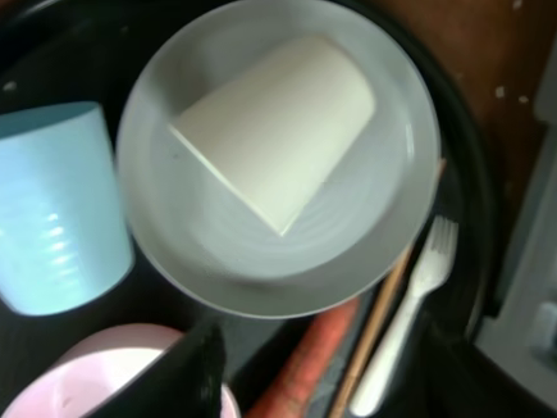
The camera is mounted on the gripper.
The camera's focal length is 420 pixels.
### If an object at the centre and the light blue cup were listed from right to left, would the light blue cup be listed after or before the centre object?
After

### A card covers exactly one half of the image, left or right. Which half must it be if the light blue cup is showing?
Right

